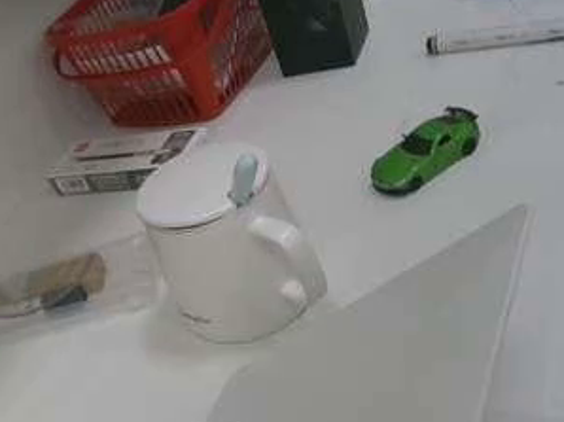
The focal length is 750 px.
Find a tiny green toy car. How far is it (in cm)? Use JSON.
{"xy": [443, 139], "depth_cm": 51.2}
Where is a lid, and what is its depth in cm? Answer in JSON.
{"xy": [186, 193], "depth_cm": 43.1}
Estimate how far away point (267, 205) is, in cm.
42.1
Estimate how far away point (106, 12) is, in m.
0.79
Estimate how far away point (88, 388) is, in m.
0.49
